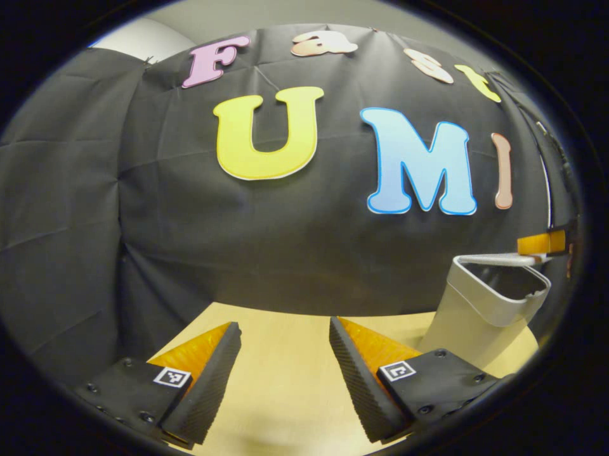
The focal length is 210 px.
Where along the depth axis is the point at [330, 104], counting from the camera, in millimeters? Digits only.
496
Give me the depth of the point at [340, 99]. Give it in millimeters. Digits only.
486
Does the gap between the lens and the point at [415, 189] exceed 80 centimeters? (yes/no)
no
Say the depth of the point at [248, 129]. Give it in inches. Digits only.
20.8
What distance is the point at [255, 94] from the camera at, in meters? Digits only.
0.522
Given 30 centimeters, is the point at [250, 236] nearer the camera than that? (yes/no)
no
